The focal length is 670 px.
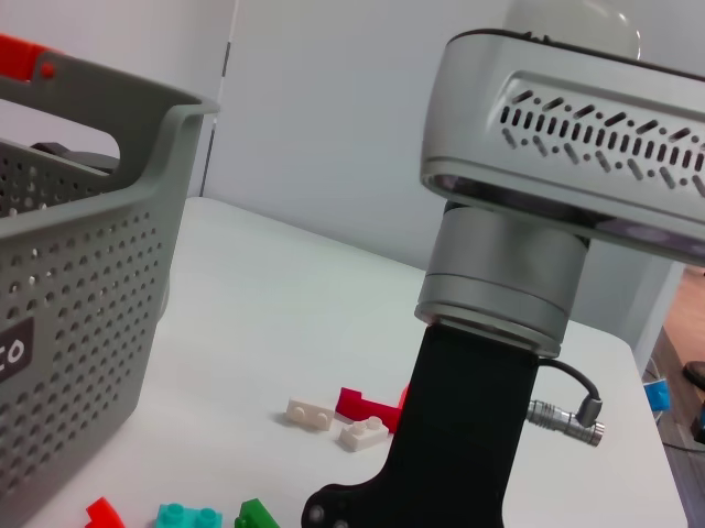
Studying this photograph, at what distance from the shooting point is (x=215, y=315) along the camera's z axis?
58.0 cm

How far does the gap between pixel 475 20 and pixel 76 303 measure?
0.664 metres

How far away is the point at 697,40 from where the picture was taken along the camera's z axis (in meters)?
0.835

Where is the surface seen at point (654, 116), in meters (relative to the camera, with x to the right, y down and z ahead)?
(0.091, -0.045, 0.199)

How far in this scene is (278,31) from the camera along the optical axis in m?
0.850

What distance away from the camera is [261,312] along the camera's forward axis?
2.004ft

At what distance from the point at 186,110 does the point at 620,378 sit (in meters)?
0.541

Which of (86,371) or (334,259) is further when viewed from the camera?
(334,259)

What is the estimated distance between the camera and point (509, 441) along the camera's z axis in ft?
0.792

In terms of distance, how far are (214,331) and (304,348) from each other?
76 mm

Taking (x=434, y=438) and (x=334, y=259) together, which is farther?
(x=334, y=259)

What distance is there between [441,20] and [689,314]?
3.681 metres

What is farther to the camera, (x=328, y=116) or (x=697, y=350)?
(x=697, y=350)

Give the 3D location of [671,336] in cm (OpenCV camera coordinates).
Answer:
(165.7, 34.2, 344.7)

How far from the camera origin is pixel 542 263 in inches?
9.24

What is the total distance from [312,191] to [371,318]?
0.292 meters

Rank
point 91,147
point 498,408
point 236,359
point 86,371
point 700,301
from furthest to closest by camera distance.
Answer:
point 700,301
point 91,147
point 236,359
point 86,371
point 498,408

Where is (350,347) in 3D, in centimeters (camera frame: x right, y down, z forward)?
(0.5, 6.9, 59.0)

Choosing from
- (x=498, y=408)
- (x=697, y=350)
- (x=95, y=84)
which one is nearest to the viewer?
(x=498, y=408)

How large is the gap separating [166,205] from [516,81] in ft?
0.647

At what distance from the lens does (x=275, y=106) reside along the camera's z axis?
87.8 centimetres

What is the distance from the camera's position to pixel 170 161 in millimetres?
311

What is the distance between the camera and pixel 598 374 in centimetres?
68.2
